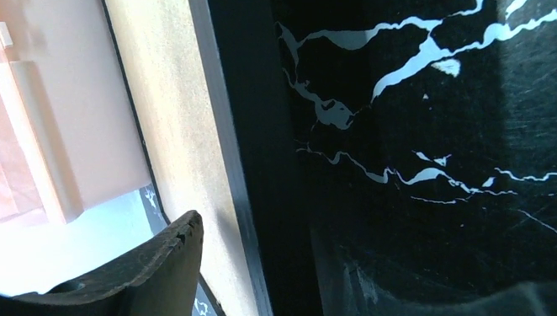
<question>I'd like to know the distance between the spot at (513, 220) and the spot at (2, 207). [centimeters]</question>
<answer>41.6 centimeters</answer>
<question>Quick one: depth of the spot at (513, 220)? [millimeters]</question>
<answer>93 millimeters</answer>
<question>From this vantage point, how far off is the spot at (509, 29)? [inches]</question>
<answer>3.3 inches</answer>
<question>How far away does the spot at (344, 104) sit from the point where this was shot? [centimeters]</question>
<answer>13.2 centimeters</answer>
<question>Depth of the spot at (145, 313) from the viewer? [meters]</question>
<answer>0.070 meters</answer>
